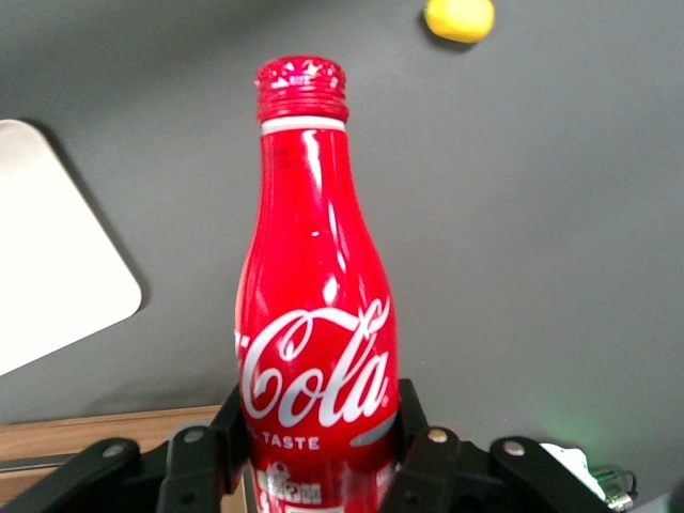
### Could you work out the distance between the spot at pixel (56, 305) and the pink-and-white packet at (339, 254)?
I can't spot any pink-and-white packet.

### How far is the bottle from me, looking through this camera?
107 millimetres

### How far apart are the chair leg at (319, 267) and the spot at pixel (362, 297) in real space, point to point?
There isn't a chair leg in this view.

